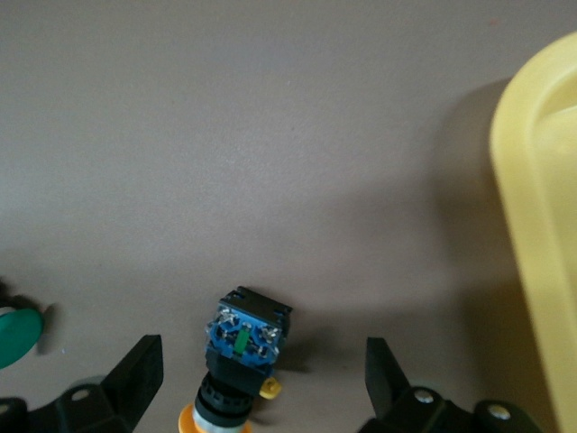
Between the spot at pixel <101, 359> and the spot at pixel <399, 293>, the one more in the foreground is the spot at pixel <399, 293>.
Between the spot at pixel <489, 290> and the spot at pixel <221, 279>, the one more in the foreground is the spot at pixel <489, 290>.
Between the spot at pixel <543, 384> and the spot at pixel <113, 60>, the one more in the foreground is the spot at pixel <543, 384>.
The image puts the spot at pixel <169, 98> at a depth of 19.1 cm.
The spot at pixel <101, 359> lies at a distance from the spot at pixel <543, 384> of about 24.1 cm.
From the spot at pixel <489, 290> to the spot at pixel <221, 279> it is 13.5 cm.
